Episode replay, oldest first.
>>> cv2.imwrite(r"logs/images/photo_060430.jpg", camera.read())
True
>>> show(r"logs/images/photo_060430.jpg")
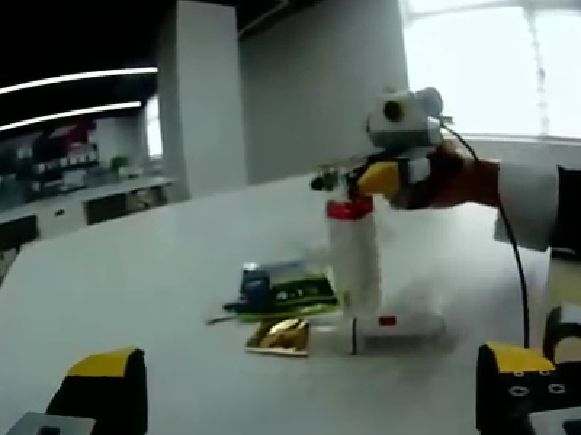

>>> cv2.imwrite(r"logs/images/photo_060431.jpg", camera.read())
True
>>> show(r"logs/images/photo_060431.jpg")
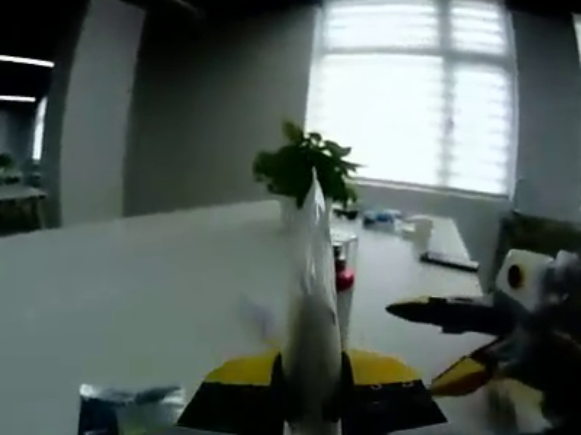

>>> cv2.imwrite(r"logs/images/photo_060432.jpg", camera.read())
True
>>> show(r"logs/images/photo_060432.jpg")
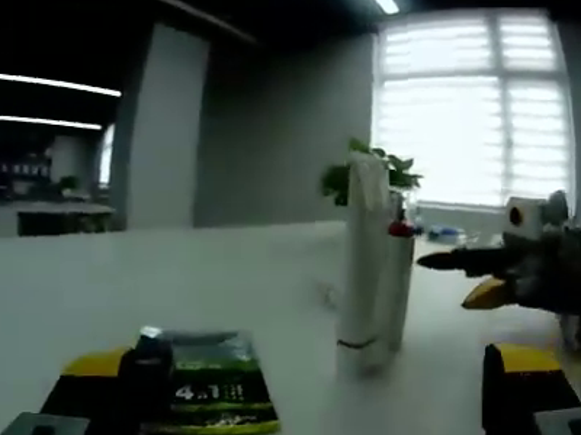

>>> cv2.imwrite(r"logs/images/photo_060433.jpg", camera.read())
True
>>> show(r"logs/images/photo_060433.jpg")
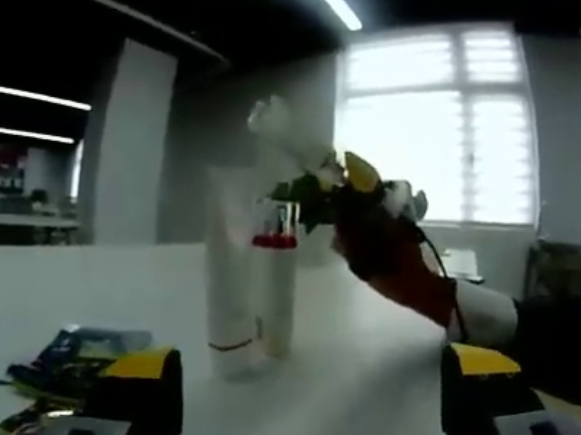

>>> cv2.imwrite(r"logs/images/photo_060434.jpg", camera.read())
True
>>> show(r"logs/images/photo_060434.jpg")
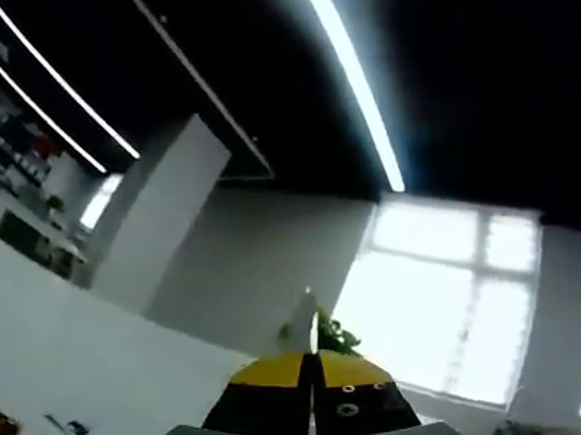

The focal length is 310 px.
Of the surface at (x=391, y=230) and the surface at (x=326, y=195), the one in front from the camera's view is the surface at (x=391, y=230).
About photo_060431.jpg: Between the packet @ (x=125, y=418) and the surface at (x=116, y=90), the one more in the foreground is the packet @ (x=125, y=418).
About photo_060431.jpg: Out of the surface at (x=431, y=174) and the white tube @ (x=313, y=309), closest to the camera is the white tube @ (x=313, y=309).
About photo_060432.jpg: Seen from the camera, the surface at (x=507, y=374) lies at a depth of three inches.
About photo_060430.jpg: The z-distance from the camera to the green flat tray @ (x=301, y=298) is fourteen inches.
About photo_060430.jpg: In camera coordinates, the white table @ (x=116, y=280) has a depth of eighteen inches.
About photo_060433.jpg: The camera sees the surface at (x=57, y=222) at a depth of eighty-one inches.
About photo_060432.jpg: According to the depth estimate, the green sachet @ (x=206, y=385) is eight inches from the camera.
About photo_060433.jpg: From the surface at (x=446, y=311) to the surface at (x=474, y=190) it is eighty-six inches.
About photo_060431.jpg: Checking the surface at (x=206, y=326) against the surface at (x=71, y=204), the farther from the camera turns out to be the surface at (x=71, y=204).
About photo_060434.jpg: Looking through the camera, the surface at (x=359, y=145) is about one hundred seventeen inches away.
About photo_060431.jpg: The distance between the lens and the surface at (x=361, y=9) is eighty-eight inches.
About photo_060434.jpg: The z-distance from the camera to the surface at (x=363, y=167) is one hundred twenty-seven inches.
